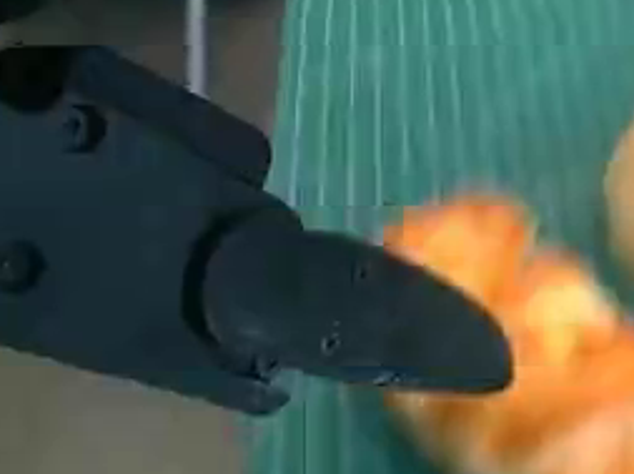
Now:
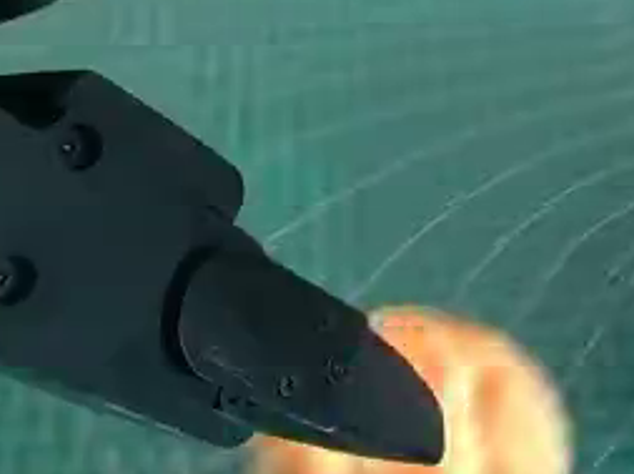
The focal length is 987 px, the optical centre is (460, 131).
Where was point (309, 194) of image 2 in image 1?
[620, 3]
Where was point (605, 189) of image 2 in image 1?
out of view
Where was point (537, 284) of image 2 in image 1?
out of view
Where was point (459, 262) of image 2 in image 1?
out of view
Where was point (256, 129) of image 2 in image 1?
out of view
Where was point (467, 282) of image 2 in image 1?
out of view
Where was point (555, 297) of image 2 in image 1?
out of view
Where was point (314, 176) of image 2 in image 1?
out of view
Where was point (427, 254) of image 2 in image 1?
out of view
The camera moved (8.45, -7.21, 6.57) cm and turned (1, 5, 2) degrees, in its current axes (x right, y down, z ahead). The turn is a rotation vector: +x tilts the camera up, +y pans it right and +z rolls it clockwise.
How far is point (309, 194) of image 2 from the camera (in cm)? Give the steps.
Match in image 1: (620, 3)
Lens distortion: small
Corrected for the turn = (620, 3) rotated by (-1, -5, -2) degrees = (528, 18)
Parallax in x = 528 - 309 = 219 px
Pixels from centre = 528 - 460 = 68 px
Depth = (focal length * move right - pixels from centre * move ahead) / parallax = (987 * 8.45 - 68 * 6.57) / 219 = (8340.15 - 446.76) / 219 = 7893.39 / 219 = 36.0 cm
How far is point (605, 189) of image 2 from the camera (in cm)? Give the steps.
Match in image 1: out of view, so can't triangulate
Estimated depth ~ 37.0 cm
